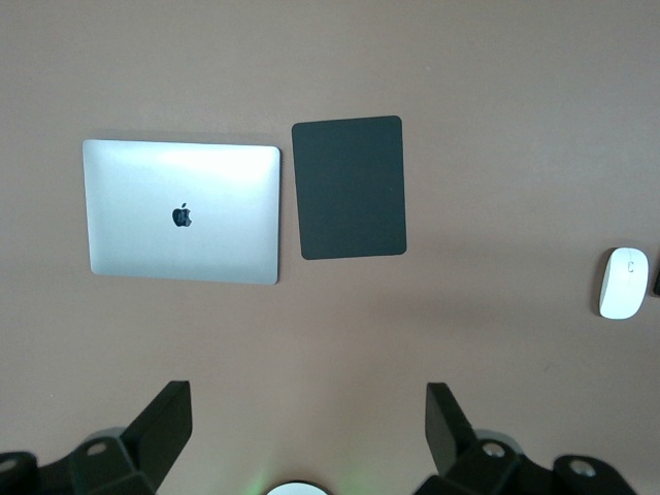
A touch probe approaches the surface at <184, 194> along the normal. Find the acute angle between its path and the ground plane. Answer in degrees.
89
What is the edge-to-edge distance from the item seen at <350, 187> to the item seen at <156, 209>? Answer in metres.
0.021
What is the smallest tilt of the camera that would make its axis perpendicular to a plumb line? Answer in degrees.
80
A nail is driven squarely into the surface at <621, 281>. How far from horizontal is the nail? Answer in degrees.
87
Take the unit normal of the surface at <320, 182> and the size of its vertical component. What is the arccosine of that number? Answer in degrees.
1
